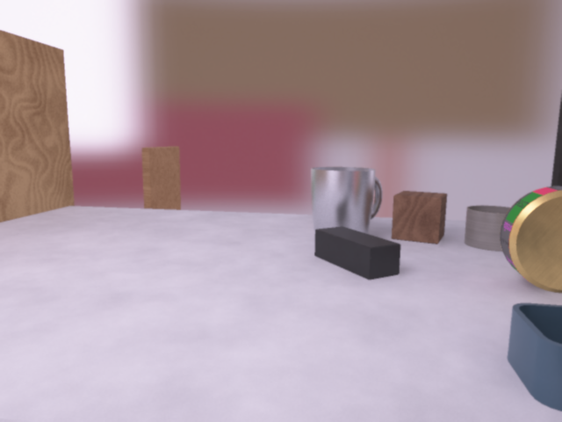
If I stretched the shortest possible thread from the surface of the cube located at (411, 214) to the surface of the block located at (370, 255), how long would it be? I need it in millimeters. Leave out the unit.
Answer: 97
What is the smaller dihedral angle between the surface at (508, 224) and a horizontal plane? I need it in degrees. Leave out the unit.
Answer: 77
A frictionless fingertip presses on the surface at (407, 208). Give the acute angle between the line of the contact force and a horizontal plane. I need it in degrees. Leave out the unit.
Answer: 0
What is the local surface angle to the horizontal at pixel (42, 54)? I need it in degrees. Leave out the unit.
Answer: 90
